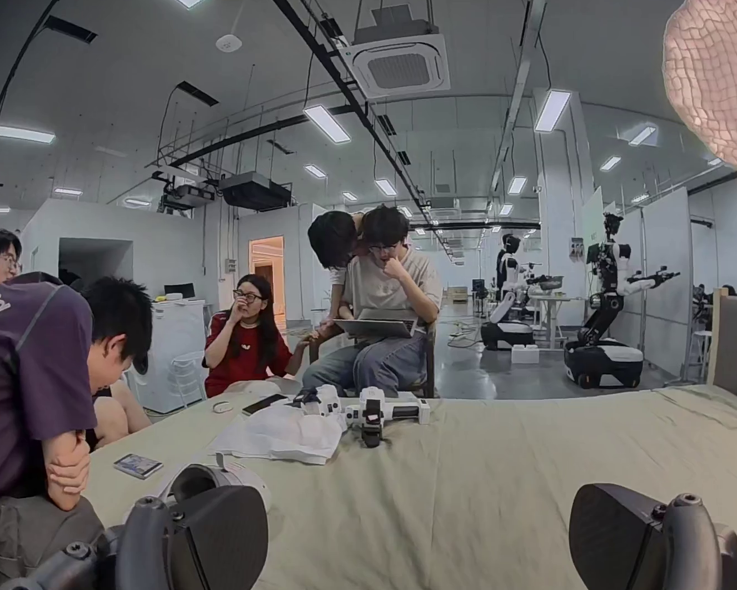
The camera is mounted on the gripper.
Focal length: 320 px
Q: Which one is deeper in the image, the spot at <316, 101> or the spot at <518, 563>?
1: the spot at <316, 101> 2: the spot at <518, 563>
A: 1
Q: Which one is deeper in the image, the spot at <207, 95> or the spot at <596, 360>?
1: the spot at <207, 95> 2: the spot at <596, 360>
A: 1
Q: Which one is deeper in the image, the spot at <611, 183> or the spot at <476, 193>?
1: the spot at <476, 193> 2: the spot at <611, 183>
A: 1
